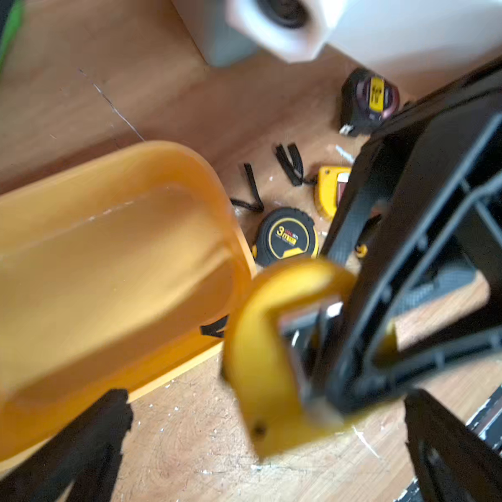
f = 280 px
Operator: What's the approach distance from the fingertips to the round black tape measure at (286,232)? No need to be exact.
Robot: The round black tape measure at (286,232) is 18 cm ahead.
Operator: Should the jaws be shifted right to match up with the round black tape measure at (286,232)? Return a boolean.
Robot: true
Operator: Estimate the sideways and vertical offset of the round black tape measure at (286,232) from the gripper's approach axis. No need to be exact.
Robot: In the gripper's frame, pointing the fingers straight at the round black tape measure at (286,232) calls for a shift of 3 cm to the right and 2 cm down.
